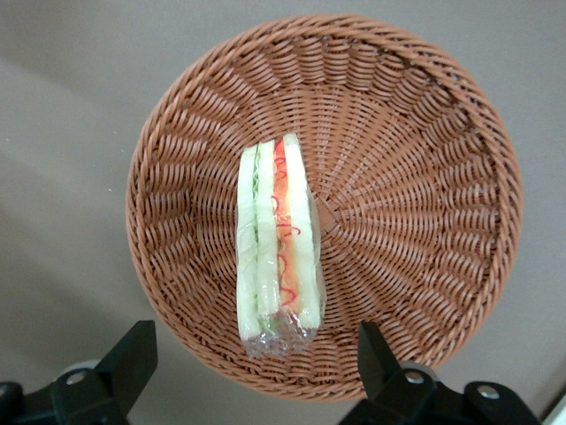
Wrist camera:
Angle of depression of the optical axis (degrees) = 80
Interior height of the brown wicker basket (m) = 0.047
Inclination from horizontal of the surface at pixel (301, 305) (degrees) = 30
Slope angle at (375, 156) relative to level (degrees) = 2
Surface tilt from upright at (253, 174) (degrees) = 49
